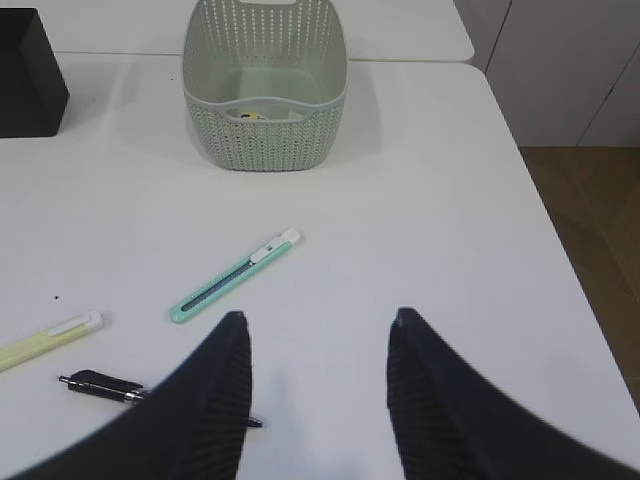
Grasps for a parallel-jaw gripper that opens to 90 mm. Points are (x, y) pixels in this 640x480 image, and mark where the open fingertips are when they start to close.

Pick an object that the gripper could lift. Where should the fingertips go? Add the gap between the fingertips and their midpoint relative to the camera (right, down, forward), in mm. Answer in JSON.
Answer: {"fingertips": [[225, 260], [252, 290]], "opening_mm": 39, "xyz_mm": [-70, 46, 412]}

